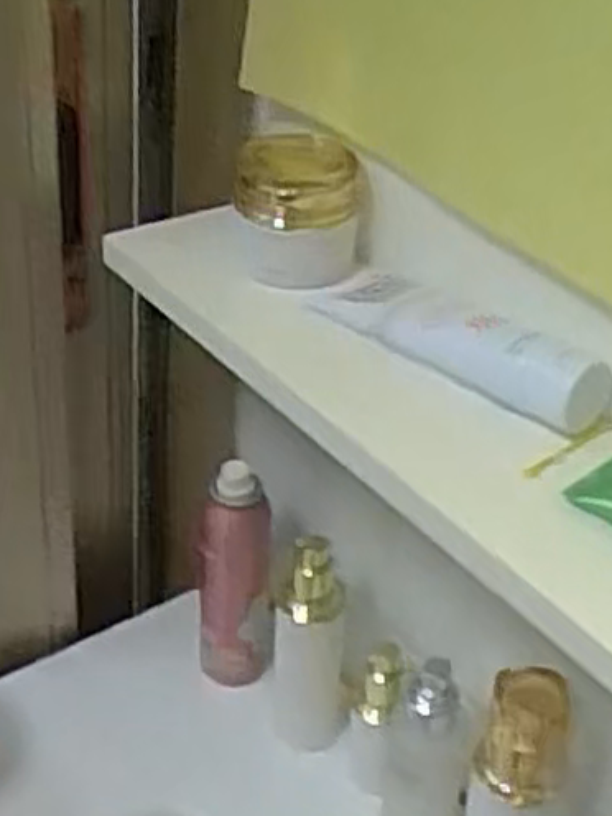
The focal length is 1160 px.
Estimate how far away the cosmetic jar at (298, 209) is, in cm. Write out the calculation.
Edge pixels: (298, 130), (298, 289)
Physical span: about 8.1 cm
Span in the image = 289 - 130 = 159 px
Distance from the camera = focal length * physical span / span in the image = 1160 * 8.1 / 159 = 59.1 cm
